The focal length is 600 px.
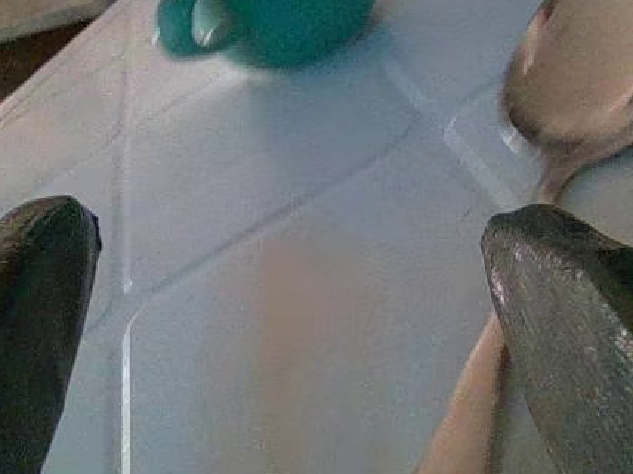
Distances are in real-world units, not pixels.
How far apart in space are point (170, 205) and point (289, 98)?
0.207ft

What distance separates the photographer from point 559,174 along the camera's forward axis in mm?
145

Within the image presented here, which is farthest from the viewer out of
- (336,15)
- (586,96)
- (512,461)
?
(336,15)

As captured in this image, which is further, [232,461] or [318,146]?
[318,146]

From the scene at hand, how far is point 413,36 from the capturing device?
226mm

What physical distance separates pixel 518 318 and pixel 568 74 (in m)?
0.084

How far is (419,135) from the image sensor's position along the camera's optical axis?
0.593 ft

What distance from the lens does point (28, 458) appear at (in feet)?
0.227

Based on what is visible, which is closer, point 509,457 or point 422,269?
point 509,457

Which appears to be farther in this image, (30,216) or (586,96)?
(586,96)

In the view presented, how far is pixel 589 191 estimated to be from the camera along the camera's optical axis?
0.139 meters

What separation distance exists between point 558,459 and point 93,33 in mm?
439

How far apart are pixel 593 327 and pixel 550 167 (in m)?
0.082

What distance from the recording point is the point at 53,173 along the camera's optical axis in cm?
27.1

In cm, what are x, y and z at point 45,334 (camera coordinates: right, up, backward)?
(-3.4, -1.2, -7.2)

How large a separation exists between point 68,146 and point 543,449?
25.7 centimetres

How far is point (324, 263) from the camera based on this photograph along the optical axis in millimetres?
158

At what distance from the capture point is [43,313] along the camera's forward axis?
0.237 ft

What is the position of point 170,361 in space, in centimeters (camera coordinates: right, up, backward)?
(-3.8, -3.2, -15.4)

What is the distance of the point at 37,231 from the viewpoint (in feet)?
0.255

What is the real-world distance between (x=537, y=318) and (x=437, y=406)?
37mm

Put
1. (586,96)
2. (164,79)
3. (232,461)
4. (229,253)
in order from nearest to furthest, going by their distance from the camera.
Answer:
1. (232,461)
2. (586,96)
3. (229,253)
4. (164,79)

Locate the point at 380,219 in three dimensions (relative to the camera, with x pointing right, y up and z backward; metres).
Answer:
(0.016, 0.005, -0.161)
